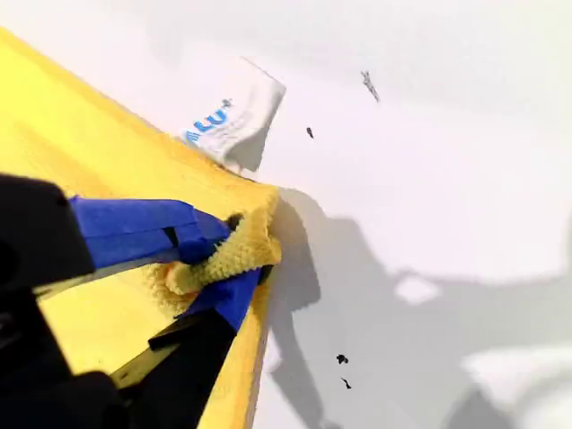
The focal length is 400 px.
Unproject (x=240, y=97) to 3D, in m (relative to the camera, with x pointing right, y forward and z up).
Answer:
(-0.015, 0.130, 0.037)

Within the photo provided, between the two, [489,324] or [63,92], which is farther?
[63,92]

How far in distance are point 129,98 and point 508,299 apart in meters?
0.141

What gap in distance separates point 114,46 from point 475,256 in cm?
14.1

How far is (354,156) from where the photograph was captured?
0.384 ft

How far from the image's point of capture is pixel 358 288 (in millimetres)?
125

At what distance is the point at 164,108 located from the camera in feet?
0.475

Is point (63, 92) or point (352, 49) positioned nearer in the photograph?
point (352, 49)

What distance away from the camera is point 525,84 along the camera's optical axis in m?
0.095

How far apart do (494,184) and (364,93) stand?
0.136 ft

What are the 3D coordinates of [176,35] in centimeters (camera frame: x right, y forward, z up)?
(-3.6, 13.5, 5.9)

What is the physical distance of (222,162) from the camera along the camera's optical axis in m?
0.136

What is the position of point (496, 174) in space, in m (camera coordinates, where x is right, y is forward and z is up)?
(0.053, 0.102, 0.010)

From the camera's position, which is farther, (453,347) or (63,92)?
(63,92)

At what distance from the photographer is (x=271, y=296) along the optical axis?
14.1 cm

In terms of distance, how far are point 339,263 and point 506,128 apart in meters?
0.059

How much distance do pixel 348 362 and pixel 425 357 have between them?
0.98 inches

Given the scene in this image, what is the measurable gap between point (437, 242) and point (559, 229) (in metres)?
0.028

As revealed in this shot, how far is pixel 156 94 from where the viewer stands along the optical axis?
0.145 metres

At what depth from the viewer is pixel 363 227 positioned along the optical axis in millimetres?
120

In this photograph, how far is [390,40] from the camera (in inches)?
4.20
